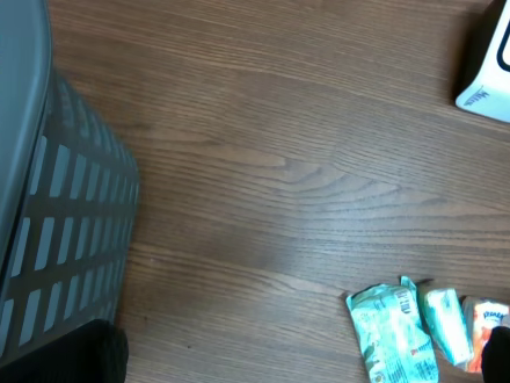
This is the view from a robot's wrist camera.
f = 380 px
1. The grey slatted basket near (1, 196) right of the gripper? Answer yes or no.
no
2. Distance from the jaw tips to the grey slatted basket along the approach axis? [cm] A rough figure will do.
4
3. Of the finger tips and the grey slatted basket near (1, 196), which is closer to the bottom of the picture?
the finger tips
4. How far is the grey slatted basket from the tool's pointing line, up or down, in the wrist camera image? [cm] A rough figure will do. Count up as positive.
2
